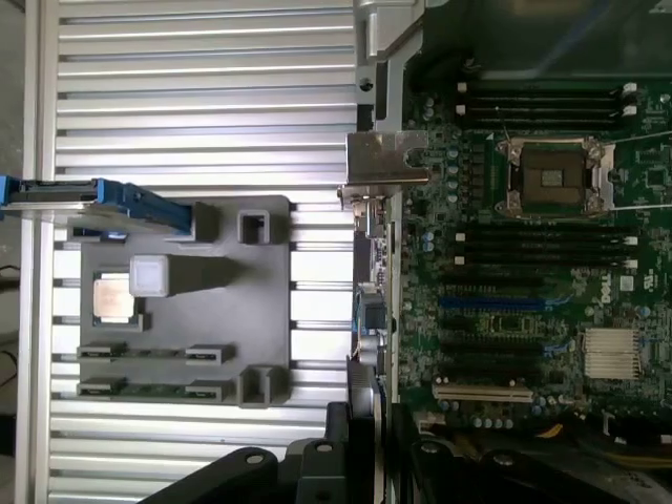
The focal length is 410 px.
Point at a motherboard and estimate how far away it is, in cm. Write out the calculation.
Position in the image: (536, 317)
Edges: (534, 83), (534, 424)
Size in pixels = 424 − 83 = 341 px
Actual size ≈ 31.2 cm
Distance from the camera = focal length × actual size ÷ size in pixels = 410 × 31.2 ÷ 341 = 37.5 cm
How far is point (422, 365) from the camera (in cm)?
38.2
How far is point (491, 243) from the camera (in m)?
0.377
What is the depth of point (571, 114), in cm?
37.4
